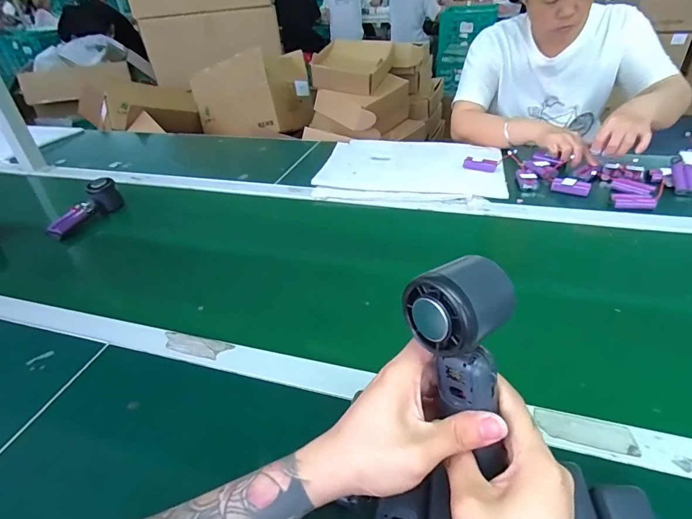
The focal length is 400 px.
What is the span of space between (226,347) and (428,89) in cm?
115.6

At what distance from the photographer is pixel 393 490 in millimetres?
255

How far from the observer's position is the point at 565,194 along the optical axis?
774 mm

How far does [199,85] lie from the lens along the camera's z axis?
1446 millimetres

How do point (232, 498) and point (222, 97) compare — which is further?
point (222, 97)

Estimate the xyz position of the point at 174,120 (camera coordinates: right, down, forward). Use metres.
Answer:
(-0.636, -0.515, 1.484)

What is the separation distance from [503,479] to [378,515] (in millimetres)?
126

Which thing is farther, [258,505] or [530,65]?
[530,65]

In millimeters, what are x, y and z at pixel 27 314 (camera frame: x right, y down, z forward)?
(-564, 97, 708)

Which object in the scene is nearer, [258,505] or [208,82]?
[258,505]

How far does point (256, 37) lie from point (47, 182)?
1.218 metres

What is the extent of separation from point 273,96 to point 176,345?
3.377 ft

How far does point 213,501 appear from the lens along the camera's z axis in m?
0.270

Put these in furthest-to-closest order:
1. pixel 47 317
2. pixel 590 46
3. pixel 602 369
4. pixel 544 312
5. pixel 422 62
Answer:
pixel 422 62, pixel 590 46, pixel 47 317, pixel 544 312, pixel 602 369

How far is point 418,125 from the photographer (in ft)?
4.092

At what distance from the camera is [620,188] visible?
2.484 ft

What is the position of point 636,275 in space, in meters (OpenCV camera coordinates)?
(0.592, 0.033, 0.814)

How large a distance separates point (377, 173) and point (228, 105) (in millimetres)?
780

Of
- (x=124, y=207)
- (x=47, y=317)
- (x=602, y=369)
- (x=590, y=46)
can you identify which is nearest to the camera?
(x=602, y=369)

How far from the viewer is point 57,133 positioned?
1.205 m

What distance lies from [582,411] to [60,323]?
2.799ft

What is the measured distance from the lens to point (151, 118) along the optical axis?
1396 mm

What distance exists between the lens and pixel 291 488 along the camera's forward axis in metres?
0.266
